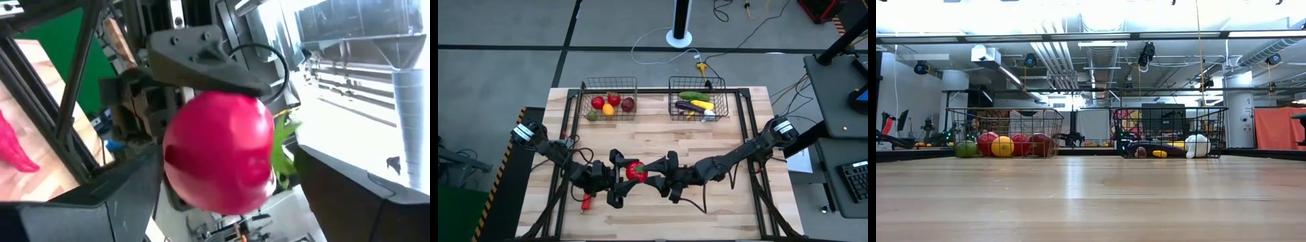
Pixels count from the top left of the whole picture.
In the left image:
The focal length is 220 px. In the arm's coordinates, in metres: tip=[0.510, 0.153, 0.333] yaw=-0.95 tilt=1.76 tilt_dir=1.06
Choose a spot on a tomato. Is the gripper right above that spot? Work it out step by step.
Tomato: at (218, 154)
Going straight down, the gripper lands at: (185, 179)
Gap right in the image ≈ -0.006 m, after correcting for the viewing angle (in raw pixels, the point is right of the landing spot)
Gap up in the image ≈ -0.013 m, after correcting for the viewing angle (in raw pixels, the point is above the landing spot)
Image right, in the arm's axes = (cos(yaw), sin(yaw)) = (cos(-0.95), sin(-0.95)) = (0.582, -0.813)
Image up, in the arm's axes = (-sin(yaw), cos(yaw)) = (0.813, 0.582)
Move = gap right × image right + gap up × image up = -0.006 × (0.582, -0.813) + (-0.013) × (0.813, 0.582) = (-0.014, -0.003) m
New position = tip + move = (0.510, 0.153) + (-0.014, -0.003) = (0.496, 0.150) m
Distance to move = √((-0.014)² + (-0.003)²) = 0.014 m
Lined up (within 0.02 m)? 0.014 < 0.02, so yes
